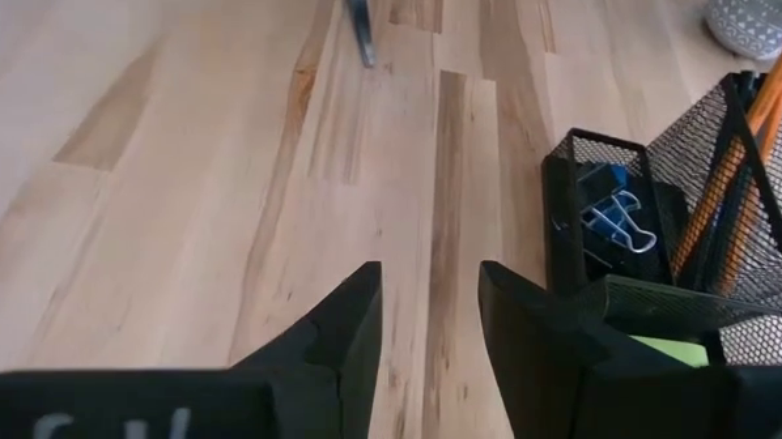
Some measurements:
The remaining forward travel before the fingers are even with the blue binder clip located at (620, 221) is 12.8 centimetres.
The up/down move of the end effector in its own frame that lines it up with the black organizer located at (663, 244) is 4.7 centimetres down.
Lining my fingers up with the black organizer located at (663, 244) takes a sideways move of 13.7 centimetres to the right.
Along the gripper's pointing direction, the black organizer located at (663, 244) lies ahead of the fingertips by 11.6 centimetres.
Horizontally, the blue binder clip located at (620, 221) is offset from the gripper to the right.
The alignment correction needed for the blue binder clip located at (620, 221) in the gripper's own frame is 11.8 centimetres to the right and 3.8 centimetres down.
